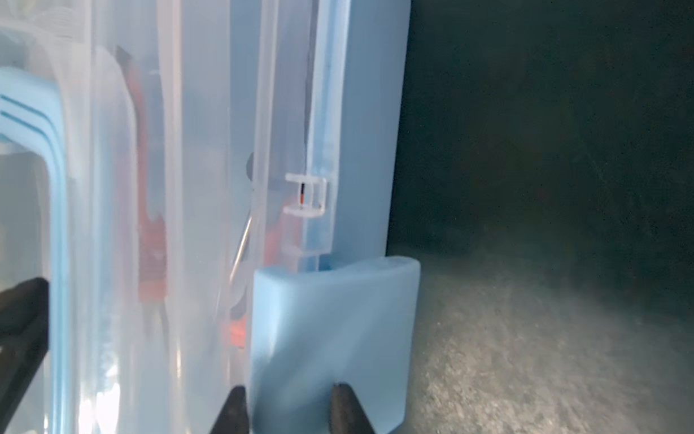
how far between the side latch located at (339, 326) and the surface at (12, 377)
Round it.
roughly 9 cm
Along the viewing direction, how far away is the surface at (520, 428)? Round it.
roughly 16 cm
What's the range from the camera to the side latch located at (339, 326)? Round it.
roughly 10 cm
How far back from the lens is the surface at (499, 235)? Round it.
roughly 16 cm
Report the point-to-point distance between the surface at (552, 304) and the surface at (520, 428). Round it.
roughly 5 cm
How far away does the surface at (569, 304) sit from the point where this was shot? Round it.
roughly 15 cm
